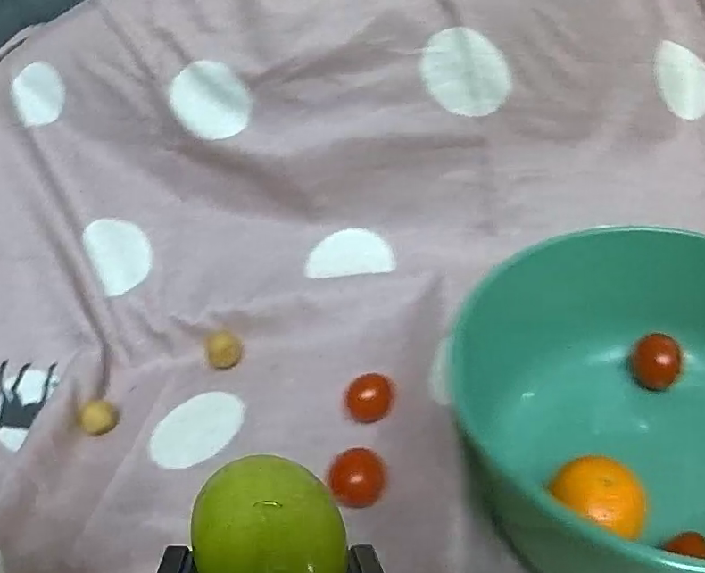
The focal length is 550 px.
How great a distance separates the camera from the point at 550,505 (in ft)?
0.482

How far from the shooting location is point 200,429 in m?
0.340

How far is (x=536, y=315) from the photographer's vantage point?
0.916ft

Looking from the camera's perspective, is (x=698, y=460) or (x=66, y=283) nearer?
(x=698, y=460)

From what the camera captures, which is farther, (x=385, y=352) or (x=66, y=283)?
(x=66, y=283)

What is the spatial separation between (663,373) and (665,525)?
0.289ft

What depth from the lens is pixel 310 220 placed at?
45.0 centimetres

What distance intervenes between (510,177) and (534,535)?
31.1 cm

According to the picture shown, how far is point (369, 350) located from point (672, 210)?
0.272m

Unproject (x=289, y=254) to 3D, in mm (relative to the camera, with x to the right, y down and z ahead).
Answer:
(-50, -26, 442)

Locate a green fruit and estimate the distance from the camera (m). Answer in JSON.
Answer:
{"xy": [270, 555], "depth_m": 0.094}

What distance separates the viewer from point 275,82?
0.410m

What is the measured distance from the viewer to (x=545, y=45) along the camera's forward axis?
0.383 m

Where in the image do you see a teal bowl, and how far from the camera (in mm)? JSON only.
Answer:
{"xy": [487, 379], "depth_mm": 250}

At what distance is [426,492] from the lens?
0.223m

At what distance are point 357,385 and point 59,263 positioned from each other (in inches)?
11.64

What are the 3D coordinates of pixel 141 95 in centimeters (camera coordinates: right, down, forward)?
(-17.1, -17.3, 43.1)

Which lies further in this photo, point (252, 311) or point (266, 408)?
point (252, 311)

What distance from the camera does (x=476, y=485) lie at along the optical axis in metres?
0.206
